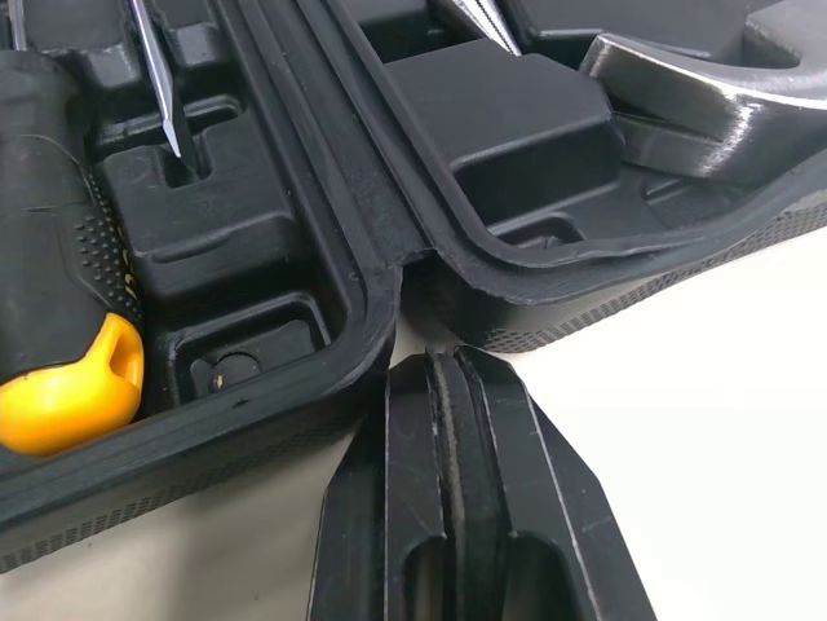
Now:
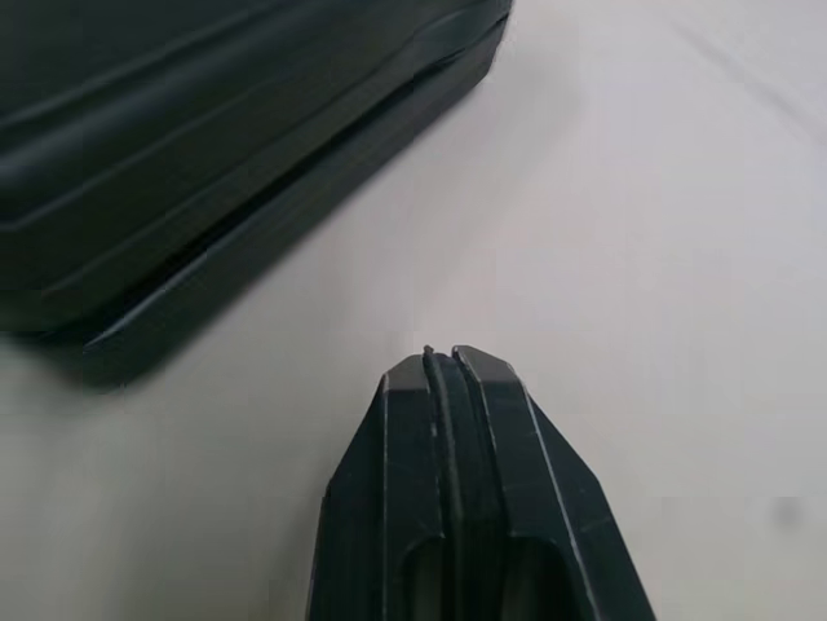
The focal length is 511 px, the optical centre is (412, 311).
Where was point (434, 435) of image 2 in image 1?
on the gripper
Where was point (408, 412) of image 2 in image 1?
on the gripper
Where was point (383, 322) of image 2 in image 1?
hidden
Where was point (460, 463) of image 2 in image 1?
on the gripper
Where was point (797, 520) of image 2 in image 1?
out of view
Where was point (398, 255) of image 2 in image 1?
hidden
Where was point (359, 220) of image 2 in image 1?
hidden
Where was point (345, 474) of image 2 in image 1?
on the gripper
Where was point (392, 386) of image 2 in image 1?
on the gripper
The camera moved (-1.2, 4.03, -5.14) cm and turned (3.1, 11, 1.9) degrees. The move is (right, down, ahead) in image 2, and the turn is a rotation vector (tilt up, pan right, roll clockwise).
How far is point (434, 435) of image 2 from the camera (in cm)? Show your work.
Match in image 1: it moves with the camera, so can't triangulate
Depth by eye ≈ 6.5 cm
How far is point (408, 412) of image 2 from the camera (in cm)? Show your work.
Match in image 1: it moves with the camera, so can't triangulate
Depth by eye ≈ 6.8 cm
